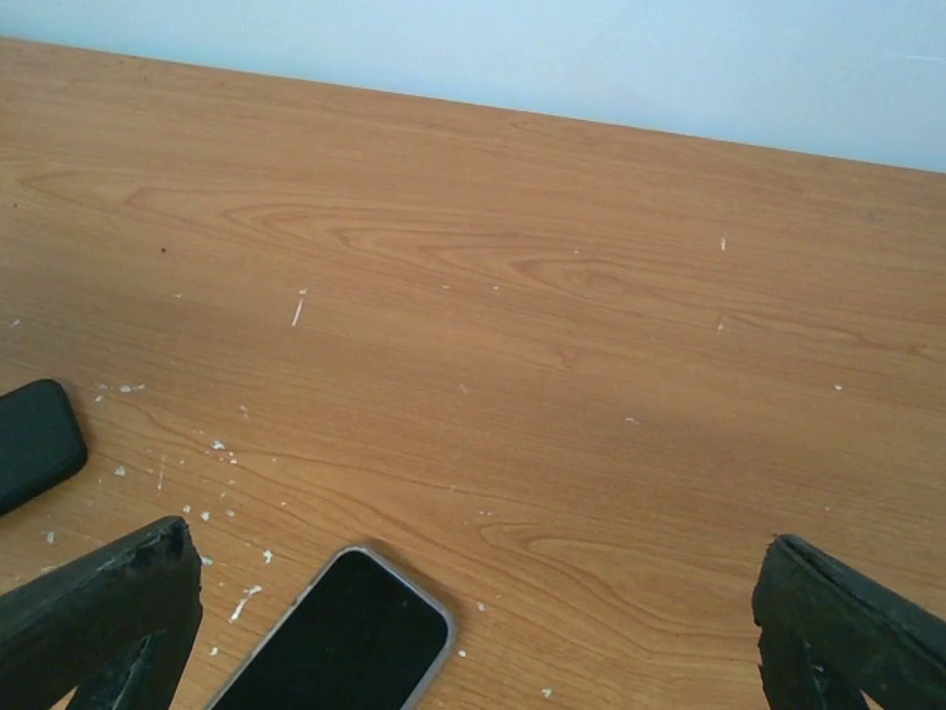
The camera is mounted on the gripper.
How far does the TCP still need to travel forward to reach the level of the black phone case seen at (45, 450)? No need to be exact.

Close to 20 cm.

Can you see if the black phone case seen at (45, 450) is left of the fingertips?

Yes.

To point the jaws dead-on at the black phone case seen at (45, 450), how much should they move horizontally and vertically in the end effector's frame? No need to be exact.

The gripper should go 26 cm to the left and 13 cm down.

